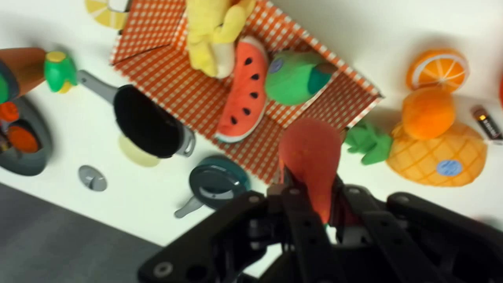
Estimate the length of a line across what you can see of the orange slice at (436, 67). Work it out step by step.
Physical size ≈ 3.7 cm
Edges: (436, 84), (438, 48)
Size in pixels = √((438 − 436)² + (84 − 48)²) = 36 px
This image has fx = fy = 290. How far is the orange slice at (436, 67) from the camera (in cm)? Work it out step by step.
Depth = focal length × physical size / size in pixels = 290 × 3.7 / 36 = 29.8 cm
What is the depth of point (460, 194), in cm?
41.5
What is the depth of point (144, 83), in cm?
36.6
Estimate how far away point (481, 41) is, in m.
0.316
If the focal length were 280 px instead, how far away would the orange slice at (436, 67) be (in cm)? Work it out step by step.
Depth = focal length × physical size / size in pixels = 280 × 3.7 / 36 = 28.8 cm
